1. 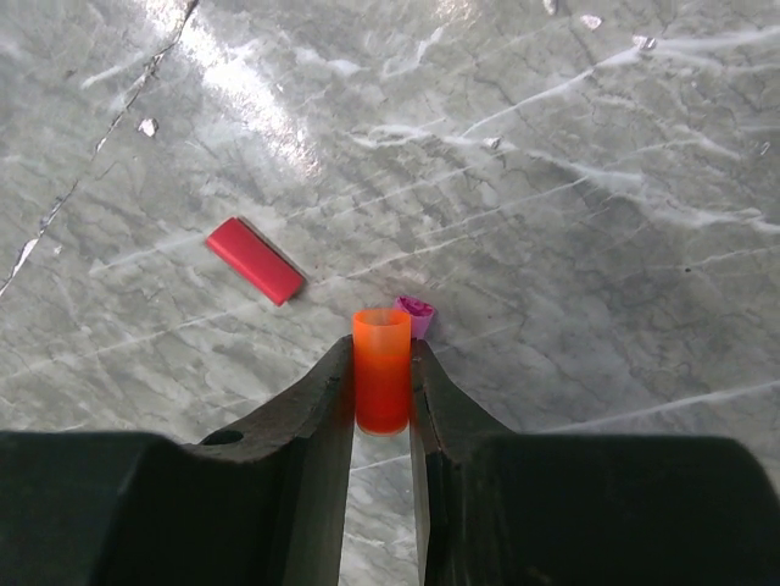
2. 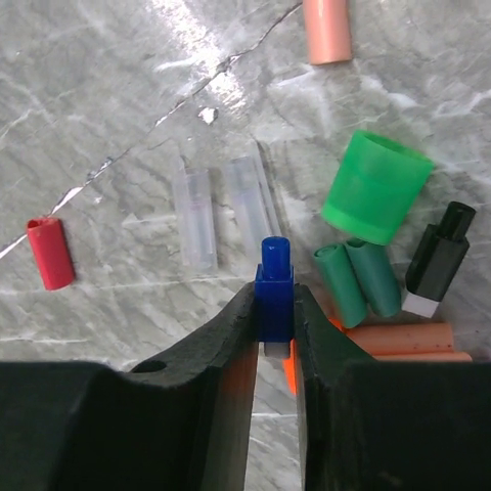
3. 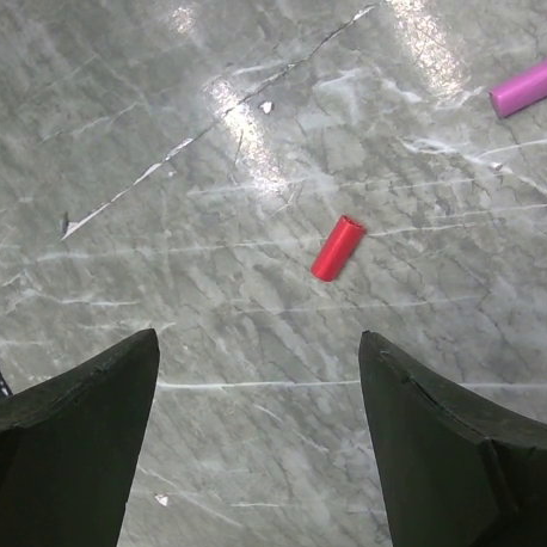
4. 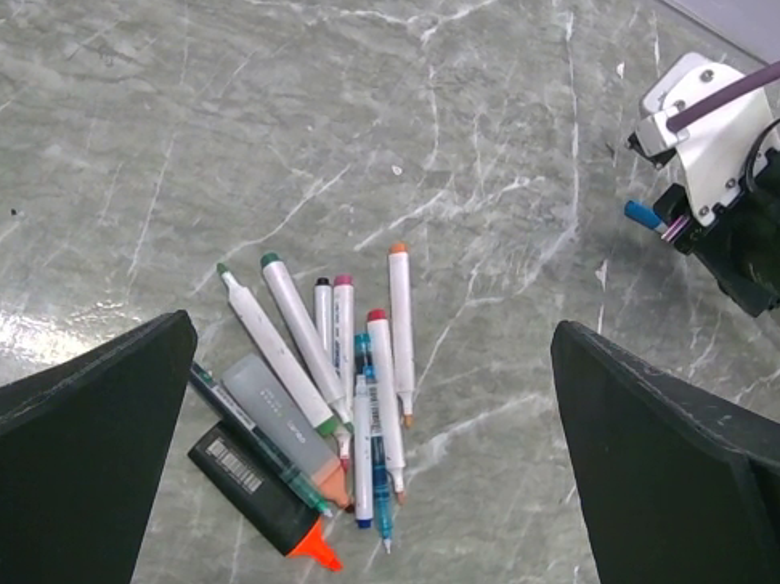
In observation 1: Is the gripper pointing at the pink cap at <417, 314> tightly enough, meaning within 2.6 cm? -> yes
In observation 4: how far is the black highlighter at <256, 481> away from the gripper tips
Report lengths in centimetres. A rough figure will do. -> roughly 21 cm
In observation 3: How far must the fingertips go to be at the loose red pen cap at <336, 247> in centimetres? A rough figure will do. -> roughly 8 cm
